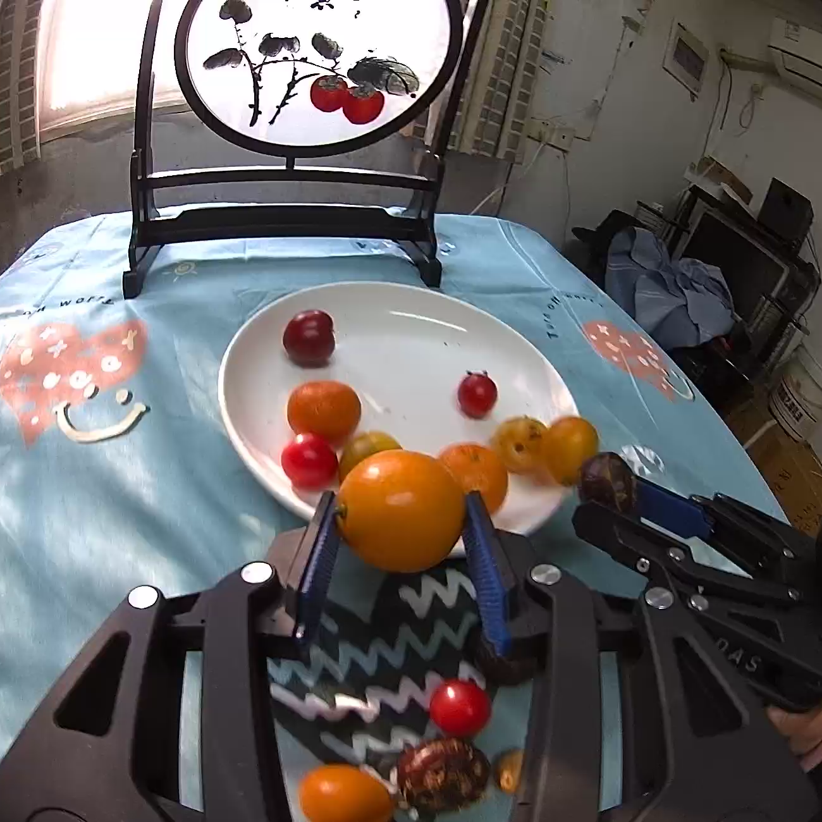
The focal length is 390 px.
### Under the convention that brightness falls off with distance from the lens in a depth image, which object shows up more brightly, the brown fruit at (609, 484) or the black-framed round screen?
the brown fruit

### Hit the black-framed round screen from its right side, as seen in the image: would it move toward the picture's middle?
no

### Suppose a caption reads 'the cherry tomato at (460, 709) appears on the right side of the black-framed round screen'. Is the caption in error?
no

### In standard image pixel coordinates, would the check x(the round orange fruit at (400, 513)) < x(the brown fruit at (609, 484)) pass?
yes

### To bring the round orange fruit at (400, 513) toward the brown fruit at (609, 484), should the gripper drag it rightward in the image?
yes

